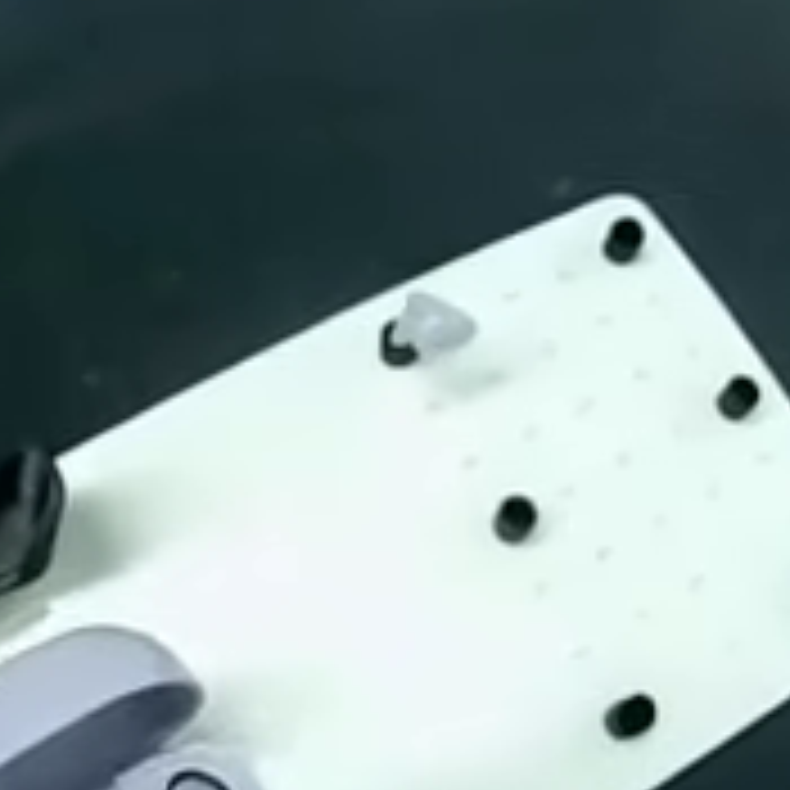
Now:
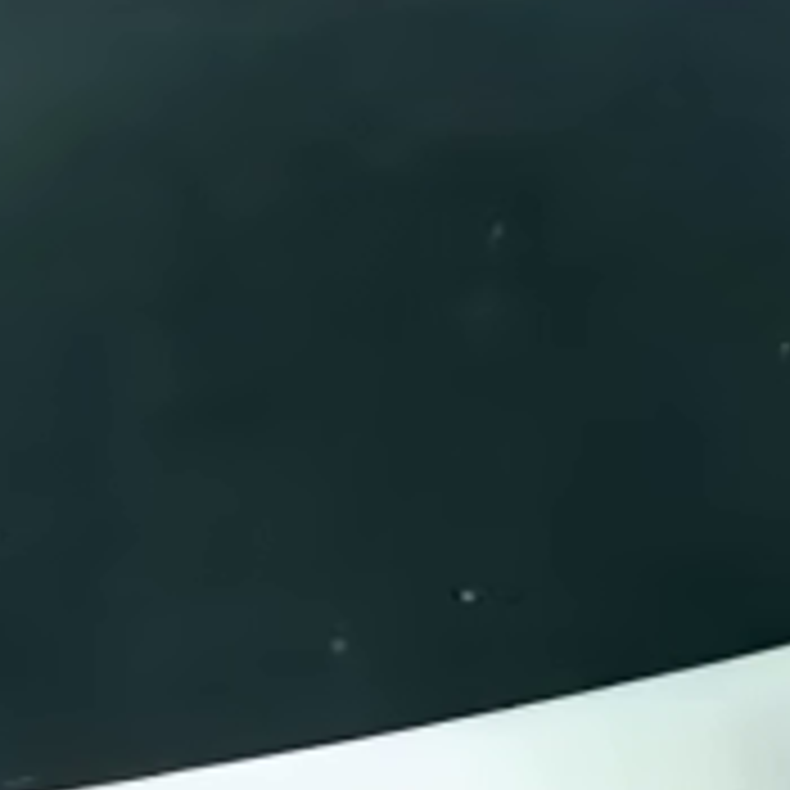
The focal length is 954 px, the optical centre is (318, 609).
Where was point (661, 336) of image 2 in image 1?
[464, 137]
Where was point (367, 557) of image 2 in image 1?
[371, 236]
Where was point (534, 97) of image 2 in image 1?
[379, 63]
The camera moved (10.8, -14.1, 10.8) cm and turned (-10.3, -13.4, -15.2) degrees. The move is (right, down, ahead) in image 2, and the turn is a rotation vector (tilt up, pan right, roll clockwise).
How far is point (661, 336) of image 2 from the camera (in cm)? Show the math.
In image 1: (464, 137)
Lens distortion: too large to triangulate
Depth ≈ 12.9 cm
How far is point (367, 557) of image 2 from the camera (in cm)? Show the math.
In image 1: (371, 236)
Lens distortion: too large to triangulate
Depth ≈ 13.7 cm
